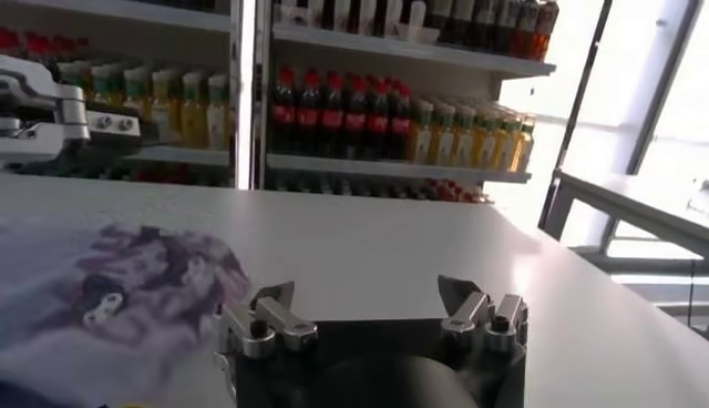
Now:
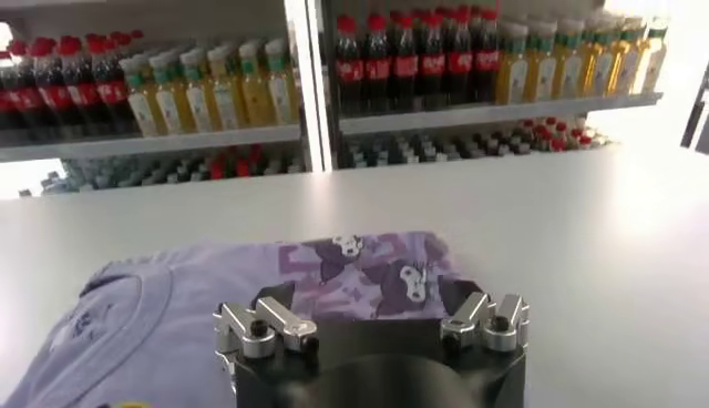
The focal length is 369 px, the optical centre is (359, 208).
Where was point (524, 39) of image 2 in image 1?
[430, 114]
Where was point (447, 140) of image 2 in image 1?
[363, 186]
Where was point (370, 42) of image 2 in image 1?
[303, 93]
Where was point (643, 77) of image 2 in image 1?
[517, 160]
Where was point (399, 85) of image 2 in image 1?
[324, 133]
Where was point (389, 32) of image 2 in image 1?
[322, 88]
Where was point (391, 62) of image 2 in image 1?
[319, 113]
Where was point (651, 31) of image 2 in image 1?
[524, 126]
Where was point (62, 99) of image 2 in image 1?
out of view
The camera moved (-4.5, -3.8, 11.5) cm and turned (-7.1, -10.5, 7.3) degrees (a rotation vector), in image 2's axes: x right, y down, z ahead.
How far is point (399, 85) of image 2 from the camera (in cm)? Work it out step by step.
Same point in image 1: (324, 133)
Lens distortion: small
Without the rotation = (324, 133) rotated by (7.1, 10.5, -7.3) degrees = (379, 85)
Disparity in x = 379 - 399 = -20 px
Pixels from centre = 379 - 359 = 20 px
Depth = (focal length * move right - pixels from centre * move ahead) / disparity = (369 * (-4.5) - 20 * 11.5) / (-20) = (-1660.5 - 230) / (-20) = -1890.5 / (-20) = 94.5 cm
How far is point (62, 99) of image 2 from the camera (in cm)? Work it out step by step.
Same point in image 1: out of view, so can't triangulate
Estimated depth: about 93.1 cm
